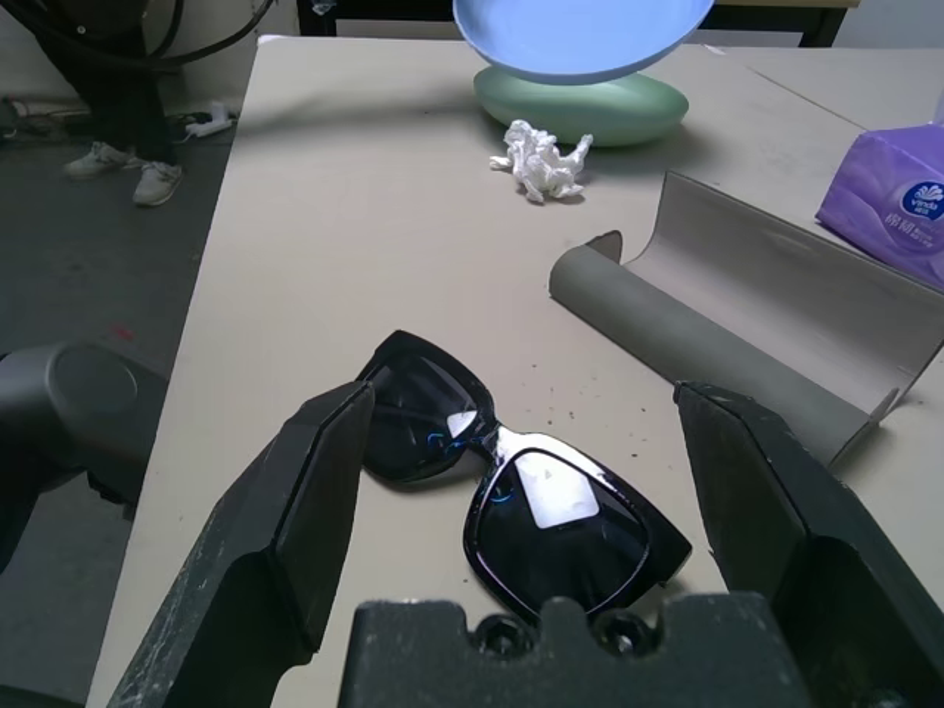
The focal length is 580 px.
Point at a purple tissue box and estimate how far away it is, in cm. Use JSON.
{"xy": [882, 202], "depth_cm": 34.4}
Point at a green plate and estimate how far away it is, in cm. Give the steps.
Position in the image: (634, 109)
Endpoints: (480, 103), (685, 113)
Size in the image = √((685 - 480)² + (113 - 103)²) = 205 px
Real size ≈ 16.3 cm
Depth = focal length · real size / size in the image = 580 · 16.3 / 205 = 46.1 cm
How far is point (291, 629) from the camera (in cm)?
8.5
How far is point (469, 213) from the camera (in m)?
0.36
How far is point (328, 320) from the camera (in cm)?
26.9
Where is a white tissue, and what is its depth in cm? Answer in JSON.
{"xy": [536, 162], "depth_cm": 38.0}
